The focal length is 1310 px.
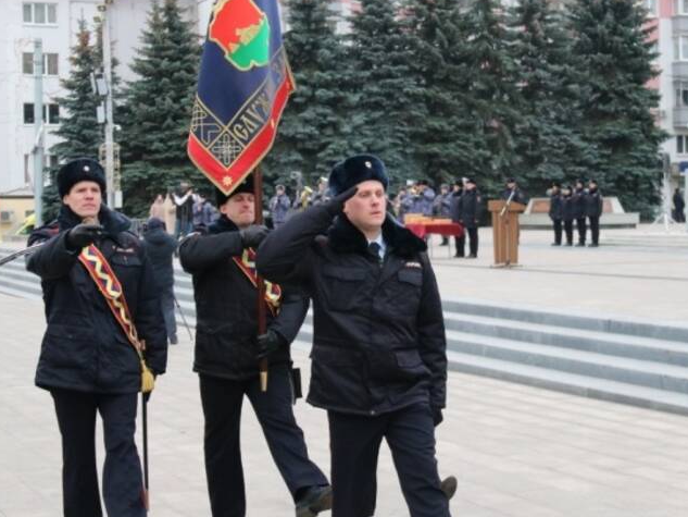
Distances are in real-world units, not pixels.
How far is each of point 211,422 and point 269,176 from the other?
142 feet

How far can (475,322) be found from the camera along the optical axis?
49.7 feet

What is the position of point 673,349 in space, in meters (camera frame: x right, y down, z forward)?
(2.97, 0.82, 11.74)

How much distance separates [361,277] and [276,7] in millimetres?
2577

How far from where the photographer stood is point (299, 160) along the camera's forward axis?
4953 centimetres

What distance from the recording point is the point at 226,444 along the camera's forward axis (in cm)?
636

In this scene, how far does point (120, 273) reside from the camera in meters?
5.97

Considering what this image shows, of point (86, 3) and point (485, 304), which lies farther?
point (86, 3)

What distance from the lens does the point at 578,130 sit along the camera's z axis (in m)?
53.8

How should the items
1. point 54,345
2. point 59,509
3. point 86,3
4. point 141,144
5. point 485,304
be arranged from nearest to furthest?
point 54,345 < point 59,509 < point 485,304 < point 141,144 < point 86,3

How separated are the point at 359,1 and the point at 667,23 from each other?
85.8 feet

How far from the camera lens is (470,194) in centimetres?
3015

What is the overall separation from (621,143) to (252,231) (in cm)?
4871

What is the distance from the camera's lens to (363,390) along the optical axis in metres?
5.01

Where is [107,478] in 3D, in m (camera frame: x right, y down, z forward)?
(-1.05, 0.97, 5.87)

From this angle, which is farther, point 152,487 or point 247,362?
point 152,487

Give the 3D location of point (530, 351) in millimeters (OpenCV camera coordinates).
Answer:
(1915, 946, 13397)

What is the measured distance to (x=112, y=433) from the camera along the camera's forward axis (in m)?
5.90

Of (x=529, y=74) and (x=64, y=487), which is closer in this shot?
(x=64, y=487)

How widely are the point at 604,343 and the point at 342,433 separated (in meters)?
7.94

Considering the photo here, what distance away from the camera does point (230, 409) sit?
6329 millimetres

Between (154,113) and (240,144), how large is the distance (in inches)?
1746

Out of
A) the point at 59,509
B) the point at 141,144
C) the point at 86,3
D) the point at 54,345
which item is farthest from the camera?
the point at 86,3
